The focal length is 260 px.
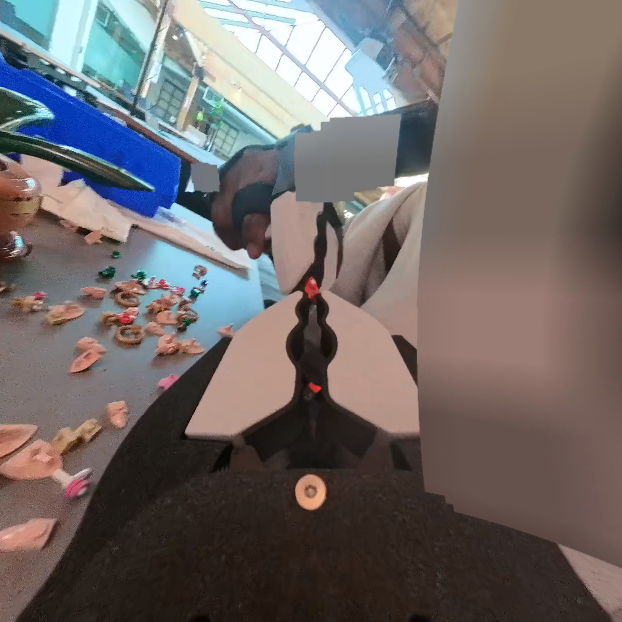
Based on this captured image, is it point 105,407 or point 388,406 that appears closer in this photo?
point 388,406

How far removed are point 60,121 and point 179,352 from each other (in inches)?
15.00

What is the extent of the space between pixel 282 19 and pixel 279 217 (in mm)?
6378

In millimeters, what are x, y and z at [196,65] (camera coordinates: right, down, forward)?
(-2077, -4445, 4733)

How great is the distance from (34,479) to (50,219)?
0.303 metres

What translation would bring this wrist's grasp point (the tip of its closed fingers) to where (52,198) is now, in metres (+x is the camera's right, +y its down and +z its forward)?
(-0.290, -0.117, 0.148)

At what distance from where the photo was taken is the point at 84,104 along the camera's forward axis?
0.456 meters

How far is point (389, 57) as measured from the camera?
295.3 centimetres

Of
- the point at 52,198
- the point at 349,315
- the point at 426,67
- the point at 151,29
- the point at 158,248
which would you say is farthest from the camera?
the point at 151,29

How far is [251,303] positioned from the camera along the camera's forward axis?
1.295ft

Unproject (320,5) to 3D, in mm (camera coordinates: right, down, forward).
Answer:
(119, -3681, 3149)

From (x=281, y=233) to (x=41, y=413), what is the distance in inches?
6.03

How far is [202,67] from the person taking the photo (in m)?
4.745

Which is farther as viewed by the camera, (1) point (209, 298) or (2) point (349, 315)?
(1) point (209, 298)

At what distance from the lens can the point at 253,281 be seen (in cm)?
47.9

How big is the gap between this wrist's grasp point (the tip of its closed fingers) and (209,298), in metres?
0.228

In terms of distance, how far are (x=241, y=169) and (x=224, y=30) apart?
21.745 ft

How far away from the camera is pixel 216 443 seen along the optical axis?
6.2cm

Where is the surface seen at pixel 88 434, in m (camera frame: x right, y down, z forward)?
(-0.113, 0.063, 0.133)

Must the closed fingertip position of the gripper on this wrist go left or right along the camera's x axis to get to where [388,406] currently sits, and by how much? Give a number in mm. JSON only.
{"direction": "right", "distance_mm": 21}

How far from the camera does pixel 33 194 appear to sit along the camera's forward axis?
0.574ft

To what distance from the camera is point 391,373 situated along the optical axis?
0.080 meters

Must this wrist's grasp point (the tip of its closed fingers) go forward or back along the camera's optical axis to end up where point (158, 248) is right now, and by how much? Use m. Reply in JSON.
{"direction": "forward", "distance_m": 0.233}

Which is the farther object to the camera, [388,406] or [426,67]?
[426,67]

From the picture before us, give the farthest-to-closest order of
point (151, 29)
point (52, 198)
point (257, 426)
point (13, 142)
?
point (151, 29), point (52, 198), point (13, 142), point (257, 426)

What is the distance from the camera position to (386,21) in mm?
3198

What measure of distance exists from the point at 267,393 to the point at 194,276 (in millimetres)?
335
